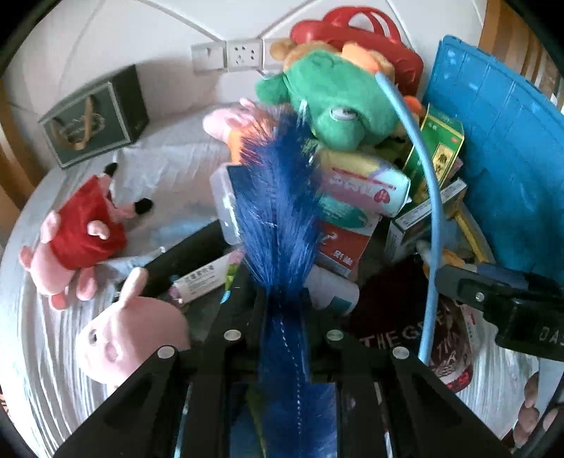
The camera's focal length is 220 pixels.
Query: Find the depth of point (385,101). In centimetres, please. Format: JSON
Result: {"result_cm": 13.8}
Query: Which one is more distant from the lens: the blue feather duster at (279,218) or point (132,167)? Format: JSON
Result: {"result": "point (132,167)"}
Query: distance from the blue feather duster at (279,218) to point (385,101) (centimetres)? Format: JSON
Result: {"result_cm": 13.5}
Query: When you look at this picture and think about how far things are from the camera, which would you say is nearer, point (439,296) or point (402,165)? Format: JSON
Result: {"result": "point (439,296)"}
Query: From where the camera stands, is point (396,351) or point (187,124) closer? Format: JSON
Result: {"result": "point (396,351)"}
Query: i need the depth for point (338,88)
In centimetres, please. Format: JSON
Result: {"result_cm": 13.7}
Query: What's the length of the vector from point (439,296) to point (402,165) (centimetres)? Format: JSON
Result: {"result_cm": 15.1}
